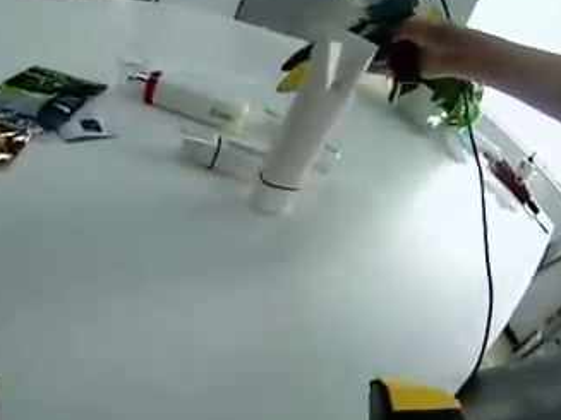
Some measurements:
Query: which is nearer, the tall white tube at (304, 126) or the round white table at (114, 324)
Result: The round white table.
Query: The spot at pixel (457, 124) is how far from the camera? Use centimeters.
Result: Approx. 103.1 centimeters.
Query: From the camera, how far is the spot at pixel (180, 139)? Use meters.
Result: Approx. 0.386 meters.
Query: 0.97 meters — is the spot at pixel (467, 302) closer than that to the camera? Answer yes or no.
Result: Yes.
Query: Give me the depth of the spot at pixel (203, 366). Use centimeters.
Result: Approx. 20.8 centimeters.
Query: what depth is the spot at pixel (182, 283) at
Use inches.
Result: Approx. 9.7 inches.
